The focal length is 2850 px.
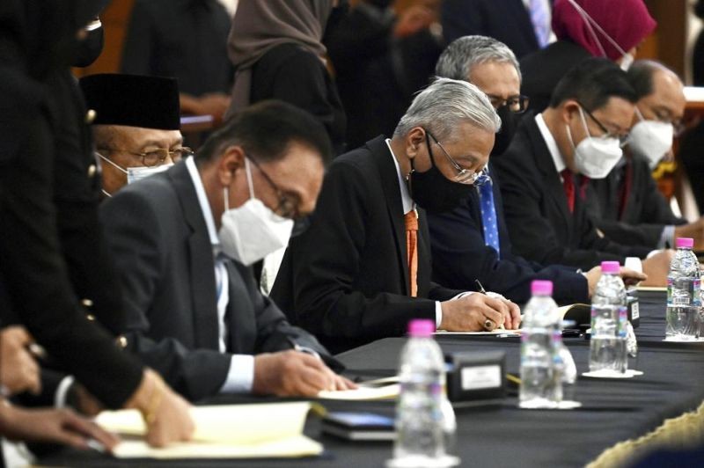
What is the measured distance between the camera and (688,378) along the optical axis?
677 cm

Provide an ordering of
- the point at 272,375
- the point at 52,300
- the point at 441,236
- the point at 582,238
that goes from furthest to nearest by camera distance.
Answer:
the point at 582,238 → the point at 441,236 → the point at 272,375 → the point at 52,300

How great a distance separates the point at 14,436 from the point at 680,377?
268 cm

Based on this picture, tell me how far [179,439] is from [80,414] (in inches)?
10.6

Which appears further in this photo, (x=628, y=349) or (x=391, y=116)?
(x=391, y=116)

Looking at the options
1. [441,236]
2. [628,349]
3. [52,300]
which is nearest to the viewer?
[52,300]

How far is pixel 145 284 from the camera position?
6.25 metres

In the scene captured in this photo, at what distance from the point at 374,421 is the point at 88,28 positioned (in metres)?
2.32

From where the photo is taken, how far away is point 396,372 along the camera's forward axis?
21.7ft

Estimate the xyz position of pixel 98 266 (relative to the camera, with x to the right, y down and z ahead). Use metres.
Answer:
(-0.48, 0.06, 5.41)

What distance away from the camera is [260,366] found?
593cm

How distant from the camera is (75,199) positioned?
5.22 meters

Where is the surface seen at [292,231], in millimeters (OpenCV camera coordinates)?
(-140, -5, 6711)

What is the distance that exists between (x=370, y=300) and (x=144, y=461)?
12.6 ft

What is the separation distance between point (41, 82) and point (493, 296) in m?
3.71

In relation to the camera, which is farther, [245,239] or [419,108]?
[419,108]

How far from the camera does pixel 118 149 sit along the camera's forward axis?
352 inches

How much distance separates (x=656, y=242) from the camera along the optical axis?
13914 millimetres

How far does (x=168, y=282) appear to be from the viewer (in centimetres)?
636

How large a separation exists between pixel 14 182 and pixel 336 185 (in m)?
3.84

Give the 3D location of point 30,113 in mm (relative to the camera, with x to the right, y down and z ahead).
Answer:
(-547, -206, 4844)

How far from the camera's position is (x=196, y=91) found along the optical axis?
14.9 meters

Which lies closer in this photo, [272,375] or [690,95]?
[272,375]
